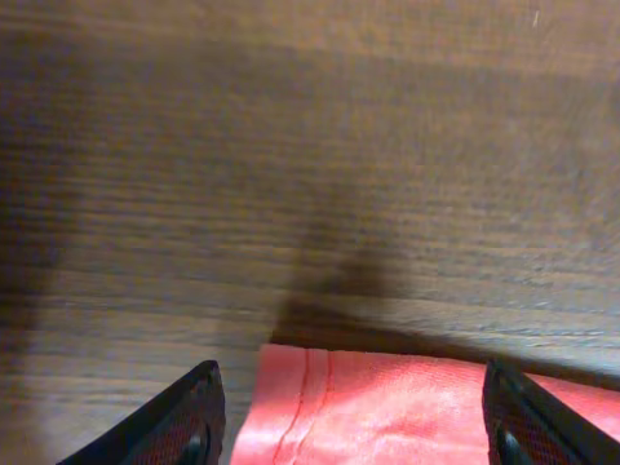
If we only count the gripper's forward direction, how far is the red cloth at (353, 407) from the fingertips? Reply in plain English.
=> 12 mm forward.
Shift the hand to face the red cloth at (353, 407): how much over and up or down? Reply in plain English.
=> Roughly 0 mm right and 22 mm down.
